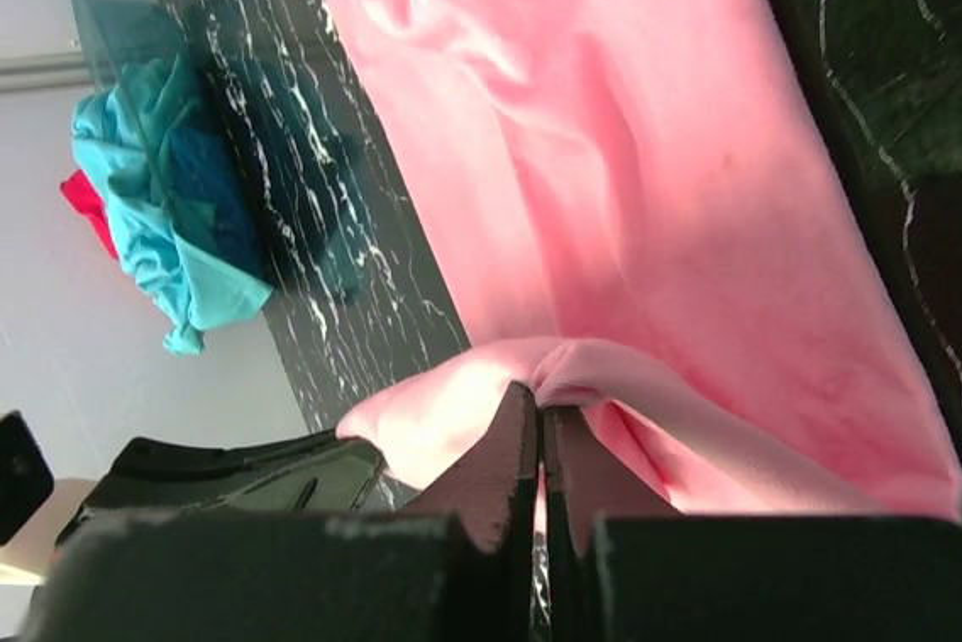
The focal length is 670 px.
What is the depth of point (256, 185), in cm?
63.1
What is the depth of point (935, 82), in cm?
13.8
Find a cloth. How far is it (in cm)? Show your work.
Location: (163, 227)
Opposite edges: (120, 72), (209, 330)
Span in the image = sqrt((209 - 120)^2 + (330 - 72)^2) = 273 px
Physical span: about 26.3 cm
Distance from the camera = focal length * physical span / span in the image = 670 * 26.3 / 273 = 64.5 cm
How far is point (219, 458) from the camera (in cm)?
29.4
